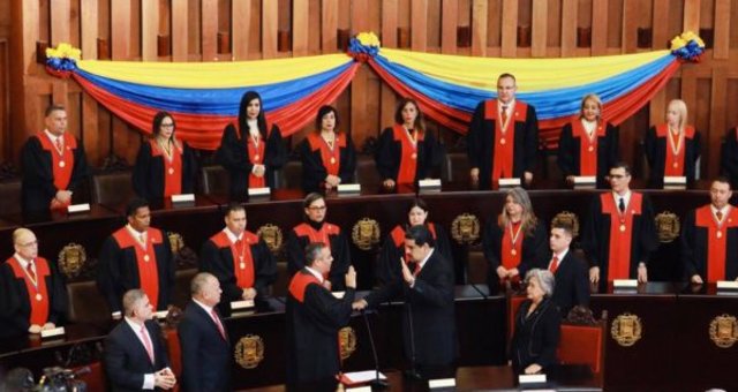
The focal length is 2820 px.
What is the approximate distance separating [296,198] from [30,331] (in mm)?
3044

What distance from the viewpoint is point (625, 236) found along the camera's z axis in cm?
1853

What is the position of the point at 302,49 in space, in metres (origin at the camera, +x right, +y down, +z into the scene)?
(-0.50, -1.11, 21.34)

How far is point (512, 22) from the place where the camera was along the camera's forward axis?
21919 millimetres

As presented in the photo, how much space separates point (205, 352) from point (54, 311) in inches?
68.8

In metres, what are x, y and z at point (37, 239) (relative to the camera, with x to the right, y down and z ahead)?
(-2.03, 0.26, 17.27)

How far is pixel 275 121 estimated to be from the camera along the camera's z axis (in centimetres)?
2108

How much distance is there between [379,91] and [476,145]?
66.5 inches

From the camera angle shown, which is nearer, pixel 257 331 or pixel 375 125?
pixel 257 331

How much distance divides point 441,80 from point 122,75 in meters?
2.83

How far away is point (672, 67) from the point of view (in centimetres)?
2188

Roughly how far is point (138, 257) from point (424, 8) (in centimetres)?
533

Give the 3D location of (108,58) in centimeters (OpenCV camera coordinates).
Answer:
(-185, -98, 2007)

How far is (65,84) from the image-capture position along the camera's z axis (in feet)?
64.3

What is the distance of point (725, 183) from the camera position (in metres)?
18.1

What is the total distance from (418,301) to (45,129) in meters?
3.68

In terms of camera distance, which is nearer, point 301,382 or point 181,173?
point 301,382

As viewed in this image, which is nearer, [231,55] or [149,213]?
[149,213]

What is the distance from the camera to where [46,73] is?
1946 centimetres

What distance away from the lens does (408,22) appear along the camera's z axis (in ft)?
71.4

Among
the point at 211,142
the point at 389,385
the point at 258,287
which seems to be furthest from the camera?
the point at 211,142

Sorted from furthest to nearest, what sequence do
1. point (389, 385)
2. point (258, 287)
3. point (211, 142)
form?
point (211, 142), point (258, 287), point (389, 385)

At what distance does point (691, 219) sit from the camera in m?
18.5
